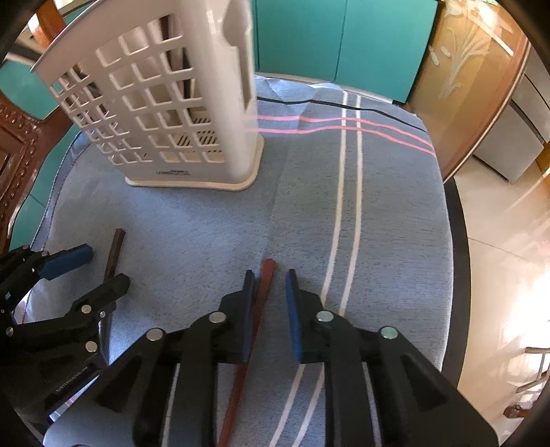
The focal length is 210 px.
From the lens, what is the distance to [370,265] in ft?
0.401

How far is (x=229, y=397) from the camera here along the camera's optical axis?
0.096m

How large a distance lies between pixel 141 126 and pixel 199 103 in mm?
48

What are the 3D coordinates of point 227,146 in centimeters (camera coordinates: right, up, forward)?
(-2.7, 4.7, 12.1)

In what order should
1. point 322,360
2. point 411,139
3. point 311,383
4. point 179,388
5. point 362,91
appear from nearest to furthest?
point 179,388 → point 322,360 → point 311,383 → point 411,139 → point 362,91

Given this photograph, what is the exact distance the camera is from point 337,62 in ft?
2.697

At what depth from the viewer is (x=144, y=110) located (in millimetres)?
91

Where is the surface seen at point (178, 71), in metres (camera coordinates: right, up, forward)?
(-0.042, 0.069, 0.070)

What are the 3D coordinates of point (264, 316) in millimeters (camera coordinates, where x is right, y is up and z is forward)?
(-4, -56, 119)

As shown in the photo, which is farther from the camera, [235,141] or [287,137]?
[287,137]

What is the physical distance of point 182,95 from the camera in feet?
0.280

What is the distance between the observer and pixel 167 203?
16.0 centimetres

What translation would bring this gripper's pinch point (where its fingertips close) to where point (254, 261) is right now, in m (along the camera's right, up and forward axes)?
(-0.012, 0.012, 0.005)

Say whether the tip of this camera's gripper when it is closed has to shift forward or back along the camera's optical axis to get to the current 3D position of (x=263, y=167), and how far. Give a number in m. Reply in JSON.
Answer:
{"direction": "forward", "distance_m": 0.038}

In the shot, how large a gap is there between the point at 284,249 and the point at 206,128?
0.088 m

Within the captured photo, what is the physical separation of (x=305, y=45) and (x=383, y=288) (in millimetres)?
1157

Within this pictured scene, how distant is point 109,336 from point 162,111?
0.541 feet

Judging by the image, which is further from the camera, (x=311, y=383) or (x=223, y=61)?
(x=311, y=383)

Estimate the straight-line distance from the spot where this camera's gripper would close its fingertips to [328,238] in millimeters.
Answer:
45

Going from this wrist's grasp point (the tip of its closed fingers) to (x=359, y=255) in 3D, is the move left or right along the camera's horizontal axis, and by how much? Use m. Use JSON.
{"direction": "right", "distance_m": 0.055}

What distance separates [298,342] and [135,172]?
0.182m

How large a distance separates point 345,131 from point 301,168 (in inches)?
2.16

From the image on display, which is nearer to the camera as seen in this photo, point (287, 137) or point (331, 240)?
point (331, 240)

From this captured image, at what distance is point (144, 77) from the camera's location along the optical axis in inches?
2.81

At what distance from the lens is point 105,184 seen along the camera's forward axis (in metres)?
0.170

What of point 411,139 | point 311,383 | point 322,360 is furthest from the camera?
point 411,139

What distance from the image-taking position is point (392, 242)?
0.410 ft
